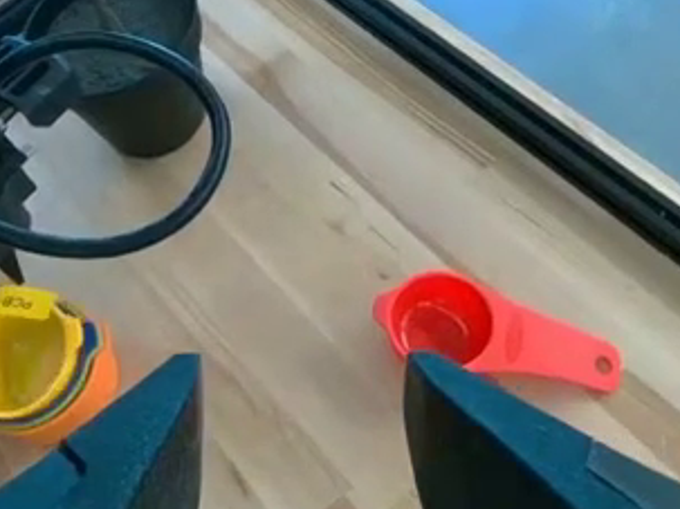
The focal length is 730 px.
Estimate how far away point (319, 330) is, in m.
0.454
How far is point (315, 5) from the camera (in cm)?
57.7
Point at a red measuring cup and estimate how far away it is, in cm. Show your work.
Location: (445, 315)
Edge pixels: (376, 303), (617, 355)
Span in the image = sqrt((617 - 376)^2 + (355 - 303)^2) = 247 px
True span ≈ 13.6 cm
Distance = focal length * true span / span in the image = 730 * 13.6 / 247 = 40.2 cm
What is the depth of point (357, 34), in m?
0.555
